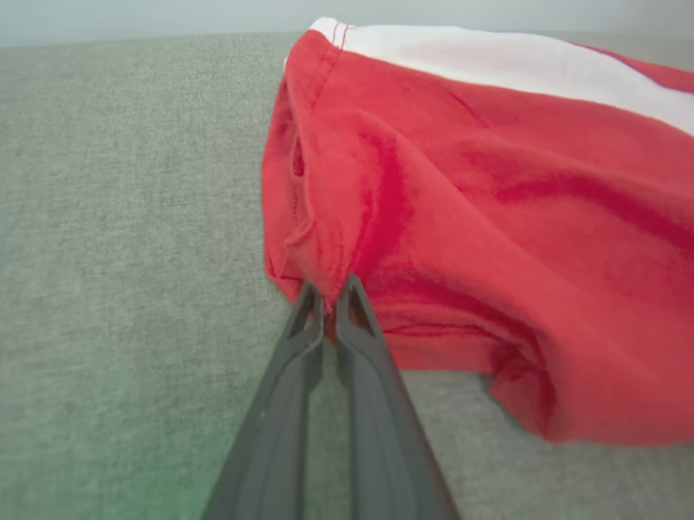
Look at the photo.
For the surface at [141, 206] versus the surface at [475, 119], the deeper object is the surface at [475, 119].
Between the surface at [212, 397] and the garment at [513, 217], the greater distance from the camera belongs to the garment at [513, 217].
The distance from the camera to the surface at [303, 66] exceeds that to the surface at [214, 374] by 6.9cm.
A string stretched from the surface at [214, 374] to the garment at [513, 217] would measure 11.9cm.
